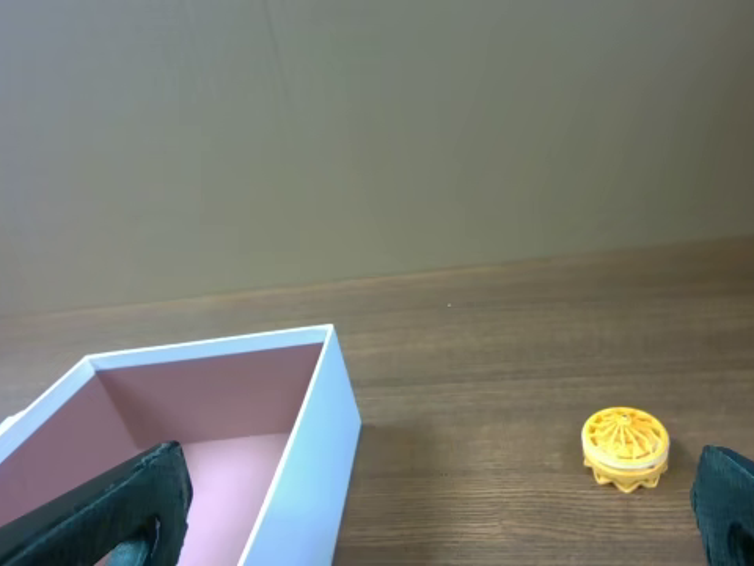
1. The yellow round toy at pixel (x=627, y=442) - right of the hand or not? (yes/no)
yes
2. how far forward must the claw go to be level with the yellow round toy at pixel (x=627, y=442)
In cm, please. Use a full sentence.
The fingertips would draw level with the yellow round toy at pixel (x=627, y=442) after a forward move of 16.9 cm.
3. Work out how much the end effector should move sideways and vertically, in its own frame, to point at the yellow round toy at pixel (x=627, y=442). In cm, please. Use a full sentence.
The sideways and vertical offset from the gripper's axis to the yellow round toy at pixel (x=627, y=442) is 10.9 cm right and 14.6 cm down.
